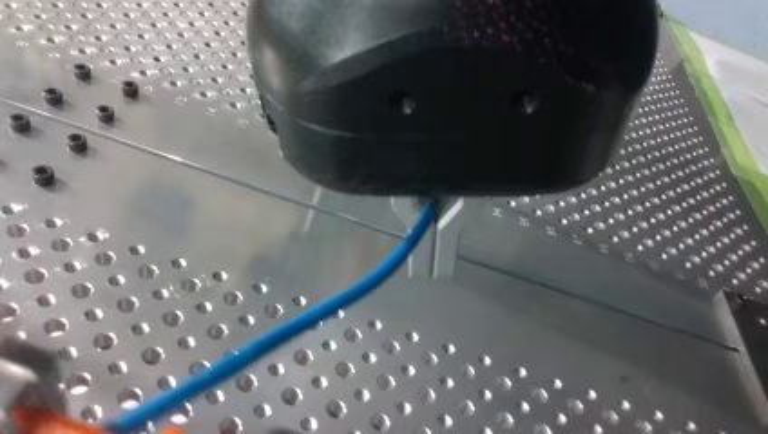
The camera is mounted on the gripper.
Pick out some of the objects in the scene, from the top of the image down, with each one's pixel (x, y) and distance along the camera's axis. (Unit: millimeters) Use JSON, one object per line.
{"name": "black screw", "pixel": [82, 71], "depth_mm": 336}
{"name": "black screw", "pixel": [129, 87], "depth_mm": 338}
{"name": "black screw", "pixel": [53, 96], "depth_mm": 314}
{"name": "black screw", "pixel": [104, 113], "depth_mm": 317}
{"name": "black screw", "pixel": [20, 123], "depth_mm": 291}
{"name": "black screw", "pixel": [76, 143], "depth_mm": 295}
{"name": "black screw", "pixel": [44, 176], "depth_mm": 272}
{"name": "black screw", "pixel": [739, 301], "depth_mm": 386}

